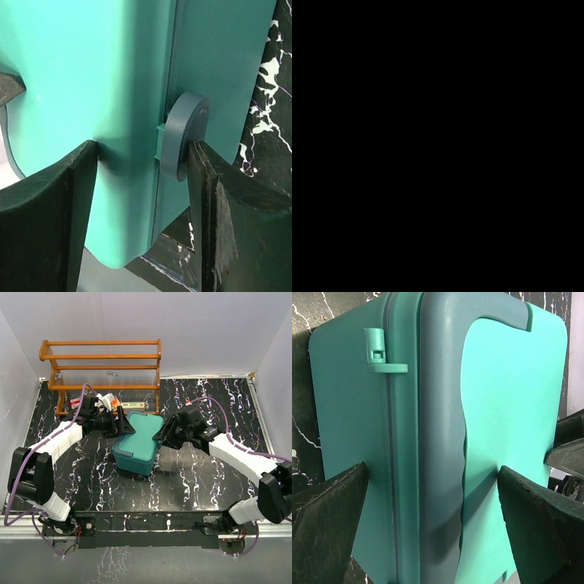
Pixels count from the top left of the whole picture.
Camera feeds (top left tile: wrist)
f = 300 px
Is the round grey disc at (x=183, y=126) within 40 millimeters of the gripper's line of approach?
Yes.
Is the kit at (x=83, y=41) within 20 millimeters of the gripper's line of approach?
No.
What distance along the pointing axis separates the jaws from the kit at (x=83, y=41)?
Something like 2.2 centimeters.
